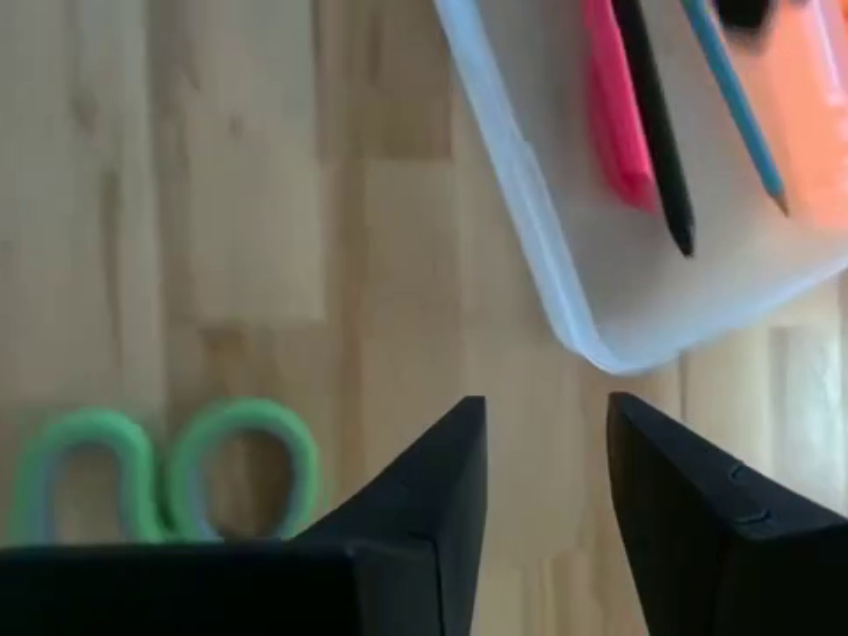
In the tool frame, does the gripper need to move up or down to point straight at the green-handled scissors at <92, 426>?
down
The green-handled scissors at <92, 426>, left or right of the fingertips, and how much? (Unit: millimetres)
113mm to the left
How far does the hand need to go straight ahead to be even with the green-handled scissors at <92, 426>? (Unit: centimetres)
3.1cm
